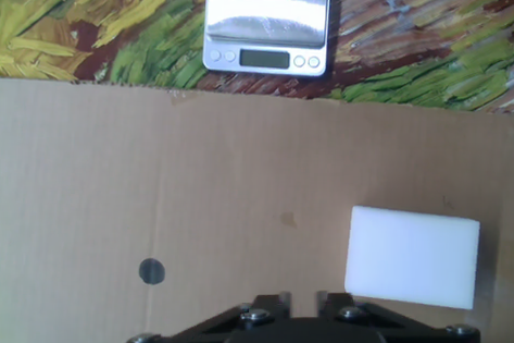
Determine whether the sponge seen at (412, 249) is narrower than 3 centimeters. nope
